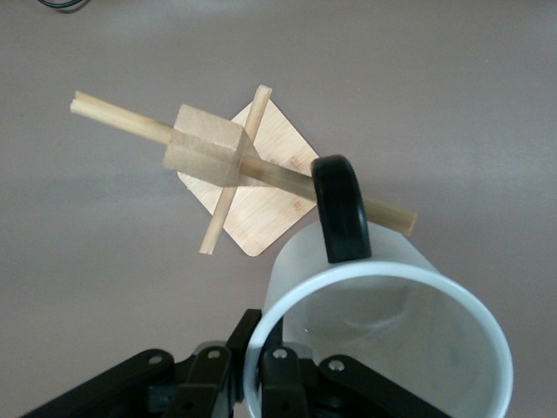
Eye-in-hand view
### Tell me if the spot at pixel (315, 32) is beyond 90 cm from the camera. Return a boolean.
false

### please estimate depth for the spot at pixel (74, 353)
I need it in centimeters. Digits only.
48.1

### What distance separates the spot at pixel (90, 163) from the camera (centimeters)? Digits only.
46.3

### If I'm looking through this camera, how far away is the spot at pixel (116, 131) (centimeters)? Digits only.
46.1

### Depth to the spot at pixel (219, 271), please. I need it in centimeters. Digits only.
47.4

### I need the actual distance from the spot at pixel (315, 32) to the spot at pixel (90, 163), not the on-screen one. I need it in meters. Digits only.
0.357

